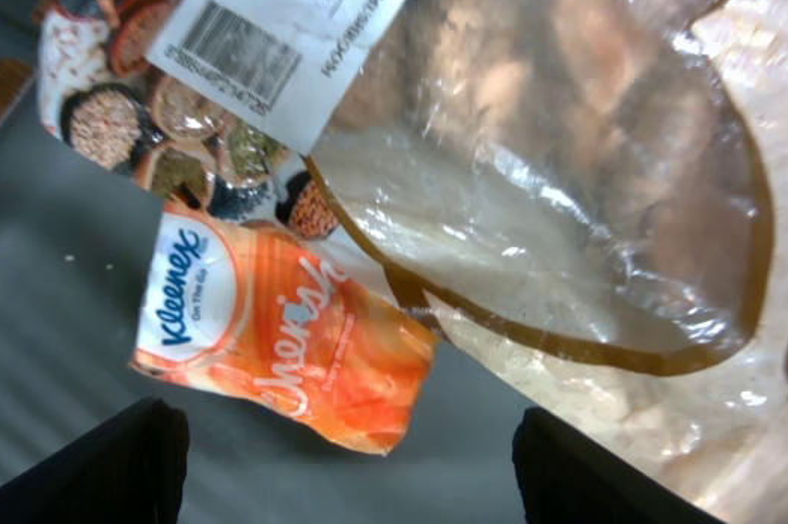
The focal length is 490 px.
I want to touch the barcode label at pixel 226,41. How should I move, in my own frame?
0.023 m left; 0.068 m up; 0.035 m forward
